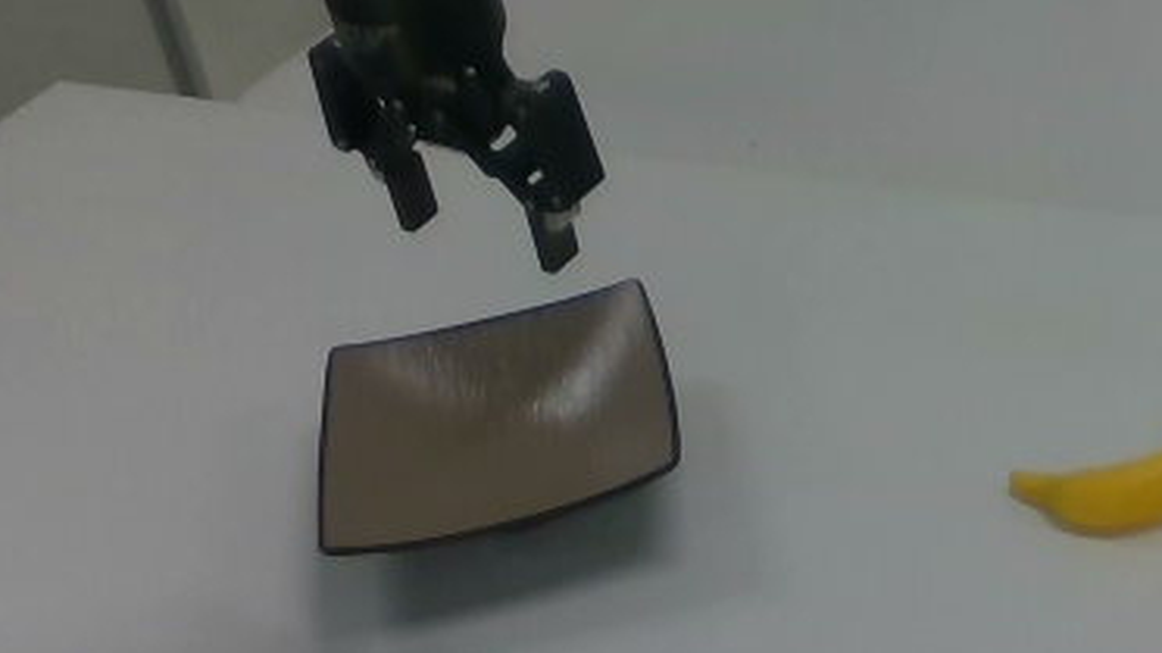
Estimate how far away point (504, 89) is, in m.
0.848
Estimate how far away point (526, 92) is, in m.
0.836
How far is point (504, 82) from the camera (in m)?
0.853
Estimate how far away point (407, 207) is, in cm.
94.2
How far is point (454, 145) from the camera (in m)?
0.882
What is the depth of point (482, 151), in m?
0.862
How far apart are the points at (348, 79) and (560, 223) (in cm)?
12.5
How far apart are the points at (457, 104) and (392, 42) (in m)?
0.050
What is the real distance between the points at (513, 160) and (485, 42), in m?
0.058
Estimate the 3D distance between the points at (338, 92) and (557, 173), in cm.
13.2
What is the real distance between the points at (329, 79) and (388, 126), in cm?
4.1
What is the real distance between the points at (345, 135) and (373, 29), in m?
0.118
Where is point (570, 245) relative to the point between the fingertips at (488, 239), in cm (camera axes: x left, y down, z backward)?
-4.5, 0.4, 3.3
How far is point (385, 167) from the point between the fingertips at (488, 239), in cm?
6.1
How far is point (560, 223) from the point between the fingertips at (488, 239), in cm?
6.2
